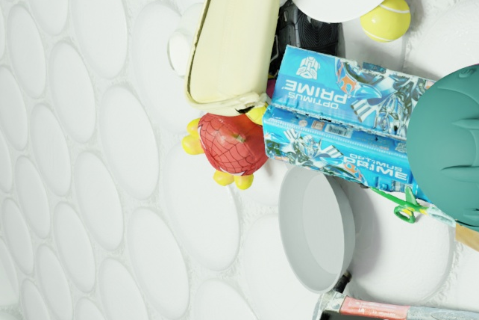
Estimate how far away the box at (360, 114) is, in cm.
89.5
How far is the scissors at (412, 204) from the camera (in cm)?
90.6
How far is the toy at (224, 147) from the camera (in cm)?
114.7
